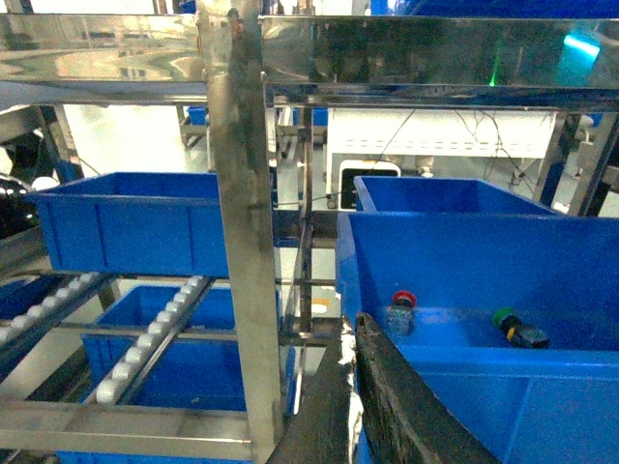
am i right that the green button @ x=500, y=316 is further from camera than point x=66, y=228
no
am i right that the red button @ x=403, y=303 is further from camera than point x=596, y=173
no
am i right that point x=123, y=184 is further from camera than point x=245, y=220
yes
am i right that point x=519, y=425 is further from camera than point x=6, y=266
no
Compute the depth of point x=345, y=301 in camera coordinates. I need it in centimeters.
Depth: 36.7 centimeters.
